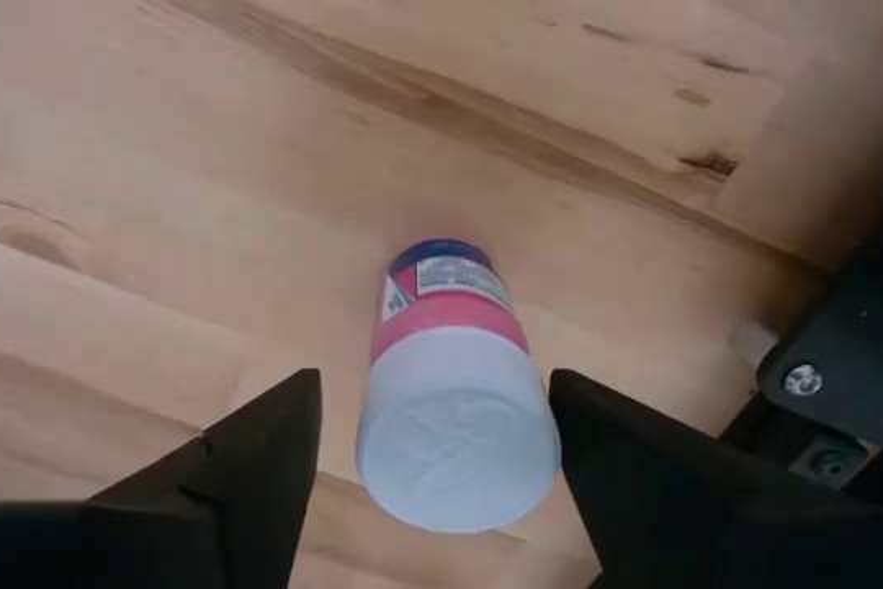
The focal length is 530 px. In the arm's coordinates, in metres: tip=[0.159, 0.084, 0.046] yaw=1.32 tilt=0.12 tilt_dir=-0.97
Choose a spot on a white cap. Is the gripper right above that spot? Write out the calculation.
White cap: pixel (457, 429)
Spot straight below the gripper: (441, 388)
Offset right in the image ≈ 0.003 m
Offset up in the image ≈ 0.004 m
Image right, in the arm's axes = (cos(yaw), sin(yaw)) = (cos(1.32), sin(1.32)) = (0.248, 0.969)
Image up, in the arm's axes = (-sin(yaw), cos(yaw)) = (-0.969, 0.248)
Move = offset right * image right + offset up * image up = 0.003 * (0.248, 0.969) + 0.004 * (-0.969, 0.248) = (-0.003, 0.004) m
New position = tip + move = (0.159, 0.084) + (-0.003, 0.004) = (0.156, 0.088) m
Length of the move = sqrt((-0.003)^2 + 0.004^2) = 0.005 m
Lined up (within 0.02 m)? 0.005 < 0.02, so yes
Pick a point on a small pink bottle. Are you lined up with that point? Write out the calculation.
Small pink bottle: pixel (447, 386)
Spot straight below the gripper: (441, 388)
Offset right in the image ≈ 0.001 m
Offset up in the image ≈ 0.012 m
Image right, in the arm's axes = (cos(yaw), sin(yaw)) = (cos(1.32), sin(1.32)) = (0.248, 0.969)
Image up, in the arm's axes = (-sin(yaw), cos(yaw)) = (-0.969, 0.248)
Move = offset right * image right + offset up * image up = 0.001 * (0.248, 0.969) + 0.012 * (-0.969, 0.248) = (-0.011, 0.004) m
New position = tip + move = (0.159, 0.084) + (-0.011, 0.004) = (0.148, 0.088) m
Length of the move = sqrt((-0.011)^2 + 0.004^2) = 0.012 m
Lined up (within 0.02 m)? 0.012 < 0.02, so yes
